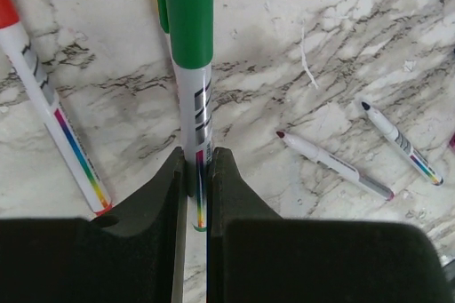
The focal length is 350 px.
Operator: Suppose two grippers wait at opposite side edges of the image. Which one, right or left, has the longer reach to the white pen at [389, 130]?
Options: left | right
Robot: left
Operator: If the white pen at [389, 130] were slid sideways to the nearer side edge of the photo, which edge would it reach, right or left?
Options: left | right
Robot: right
